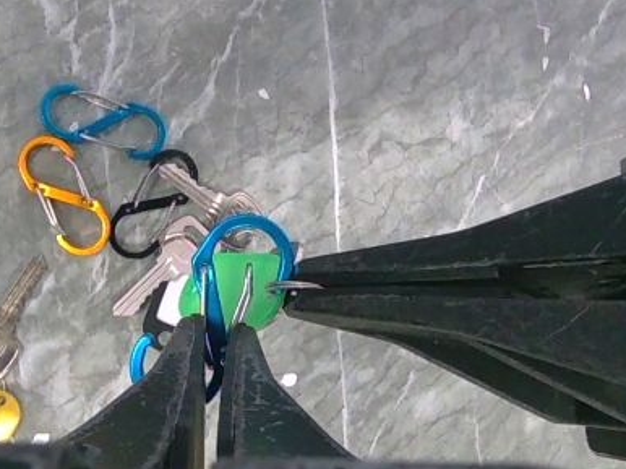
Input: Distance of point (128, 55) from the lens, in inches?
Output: Around 10.4 in
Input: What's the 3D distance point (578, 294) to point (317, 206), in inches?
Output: Around 7.3 in
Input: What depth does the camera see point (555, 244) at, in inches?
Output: Around 4.7 in
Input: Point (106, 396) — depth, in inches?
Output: Around 10.2 in
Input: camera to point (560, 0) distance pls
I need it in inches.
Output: Around 14.1 in
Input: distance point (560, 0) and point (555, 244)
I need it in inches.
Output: Around 11.1 in
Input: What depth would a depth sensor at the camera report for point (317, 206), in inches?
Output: Around 11.8 in
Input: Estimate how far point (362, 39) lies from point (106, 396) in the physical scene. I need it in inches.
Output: Around 7.9 in
